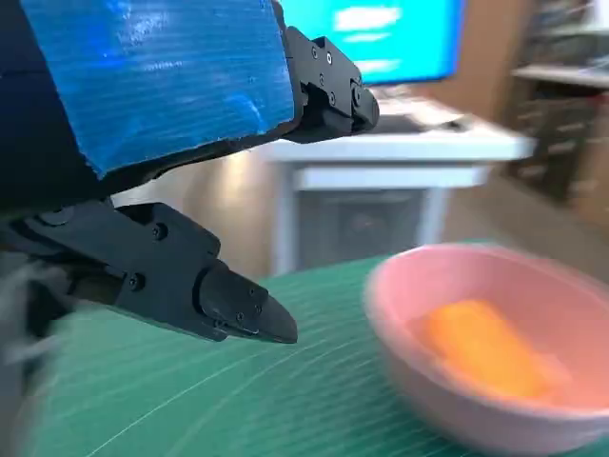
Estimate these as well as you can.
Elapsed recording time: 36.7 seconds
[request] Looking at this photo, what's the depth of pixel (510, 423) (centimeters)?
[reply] 22.4
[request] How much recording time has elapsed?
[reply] 36.7 seconds
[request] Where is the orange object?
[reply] The orange object is in the pink bowl.
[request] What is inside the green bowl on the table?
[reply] The bowl is pink, not green; an orange object is inside.
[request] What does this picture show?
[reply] A black robotic gripper with blue tape on it is above a green surface, beside a pink bowl holding an orange object, with a blurry screen and white desk in the background.
